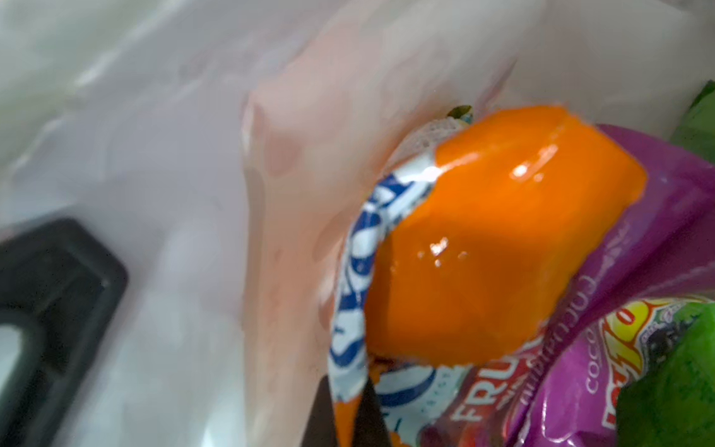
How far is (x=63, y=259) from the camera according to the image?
0.208 feet

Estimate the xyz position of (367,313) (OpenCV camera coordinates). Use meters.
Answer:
(0.002, 0.016, 0.089)

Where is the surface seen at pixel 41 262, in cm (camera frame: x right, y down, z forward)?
(-4.6, 0.5, 6.2)

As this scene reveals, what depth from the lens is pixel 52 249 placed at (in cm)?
6.2

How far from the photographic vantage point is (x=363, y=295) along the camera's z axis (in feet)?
0.251

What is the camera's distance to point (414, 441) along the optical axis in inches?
4.43

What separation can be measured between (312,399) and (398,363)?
46 mm

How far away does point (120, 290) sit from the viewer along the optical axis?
0.070 metres

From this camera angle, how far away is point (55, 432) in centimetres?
6.7

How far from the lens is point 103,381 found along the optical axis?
0.242ft

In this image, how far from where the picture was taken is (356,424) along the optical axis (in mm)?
82
